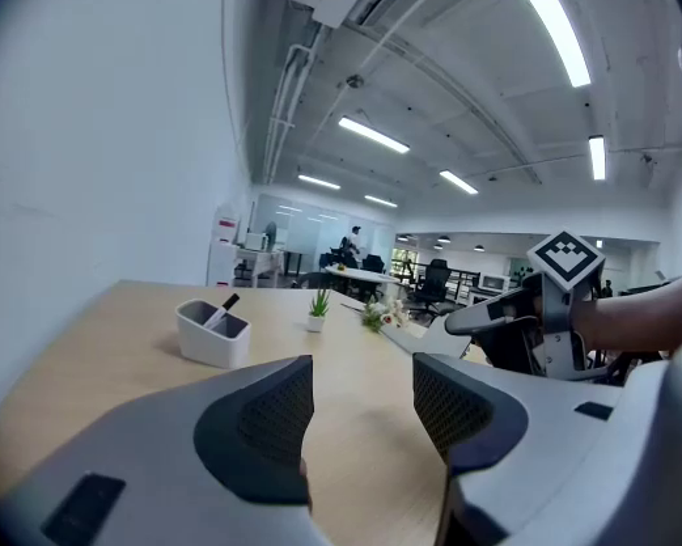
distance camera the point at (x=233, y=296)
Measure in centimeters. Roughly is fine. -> It's roughly 40 centimeters from the lens.
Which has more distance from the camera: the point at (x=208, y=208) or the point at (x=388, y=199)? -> It would be the point at (x=388, y=199).
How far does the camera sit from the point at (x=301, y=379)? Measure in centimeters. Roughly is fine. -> Its depth is about 9 centimeters.
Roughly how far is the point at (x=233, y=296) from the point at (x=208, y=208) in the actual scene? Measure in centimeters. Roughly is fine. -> About 197 centimeters.
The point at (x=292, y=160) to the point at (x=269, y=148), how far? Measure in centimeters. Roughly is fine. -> About 195 centimeters apart.
